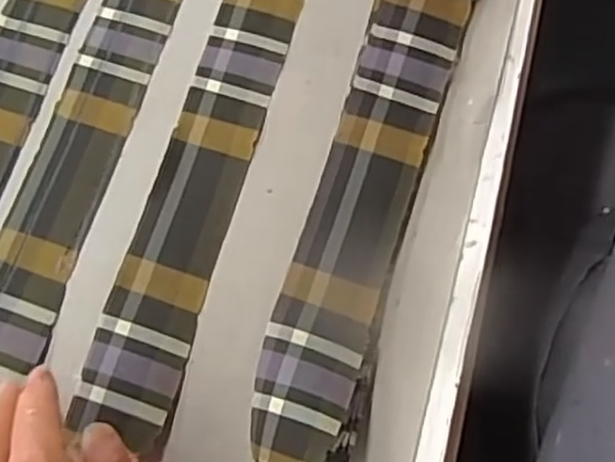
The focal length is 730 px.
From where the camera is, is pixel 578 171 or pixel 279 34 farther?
pixel 578 171

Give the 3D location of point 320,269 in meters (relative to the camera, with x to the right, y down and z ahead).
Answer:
(0.004, 0.015, 0.284)

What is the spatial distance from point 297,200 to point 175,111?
0.066 metres

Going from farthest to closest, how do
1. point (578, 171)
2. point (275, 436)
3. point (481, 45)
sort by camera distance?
point (578, 171)
point (481, 45)
point (275, 436)

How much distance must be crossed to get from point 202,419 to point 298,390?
1.49 inches

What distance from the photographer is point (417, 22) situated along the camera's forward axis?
0.317 meters

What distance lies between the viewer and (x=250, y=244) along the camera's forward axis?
0.292 m

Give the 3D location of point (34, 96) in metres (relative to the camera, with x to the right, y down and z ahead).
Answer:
(-0.119, -0.058, 0.309)

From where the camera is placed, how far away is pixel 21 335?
0.273 meters

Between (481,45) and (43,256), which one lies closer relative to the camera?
(43,256)

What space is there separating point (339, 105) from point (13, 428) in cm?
17.7

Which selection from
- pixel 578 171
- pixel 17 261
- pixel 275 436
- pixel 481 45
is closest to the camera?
pixel 275 436

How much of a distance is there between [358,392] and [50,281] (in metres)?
0.126

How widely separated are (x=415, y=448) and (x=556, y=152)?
1.151 ft

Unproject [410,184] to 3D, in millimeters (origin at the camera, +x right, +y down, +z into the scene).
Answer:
(40, -18, 295)

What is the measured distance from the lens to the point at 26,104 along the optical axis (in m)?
0.307

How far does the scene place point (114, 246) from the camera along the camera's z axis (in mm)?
288

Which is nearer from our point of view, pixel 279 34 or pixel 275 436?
pixel 275 436

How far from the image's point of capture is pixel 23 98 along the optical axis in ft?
1.011

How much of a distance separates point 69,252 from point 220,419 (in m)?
0.090

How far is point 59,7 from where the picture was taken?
1.059ft

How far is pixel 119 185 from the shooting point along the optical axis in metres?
0.298

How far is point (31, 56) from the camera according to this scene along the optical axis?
12.39 inches
